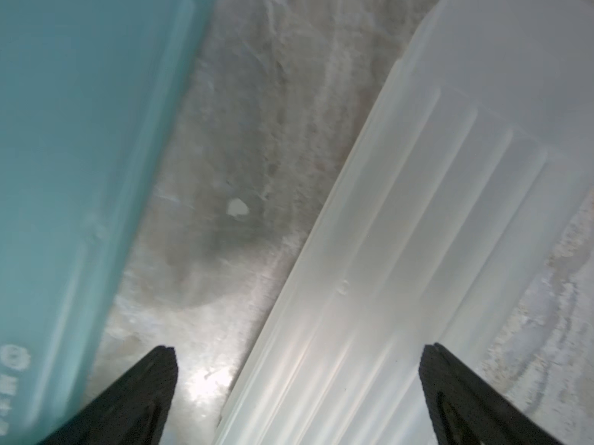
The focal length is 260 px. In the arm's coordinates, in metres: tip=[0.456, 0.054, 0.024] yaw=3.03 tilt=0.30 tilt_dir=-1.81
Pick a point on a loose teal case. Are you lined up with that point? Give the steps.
Loose teal case: at (19, 145)
Spot straight below the gripper: (287, 328)
Gap right in the picture: about -0.100 m
Gap up in the picture: about 0.073 m
Picture right, in the arm's axes = (cos(yaw), sin(yaw)) = (cos(3.03), sin(3.03)) = (-0.994, 0.111)
Picture up, in the arm's axes = (-sin(yaw), cos(yaw)) = (-0.111, -0.994)
Move = gap right * picture right + gap up * picture up = -0.100 * (-0.994, 0.111) + 0.073 * (-0.111, -0.994) = (0.091, -0.084) m
Goal = tip + move = (0.456, 0.054) + (0.091, -0.084) = (0.547, -0.030) m
Length of the move = sqrt(0.091^2 + (-0.084)^2) = 0.124 m
Lined up (within 0.02 m)? 0.124 >= 0.02, so no
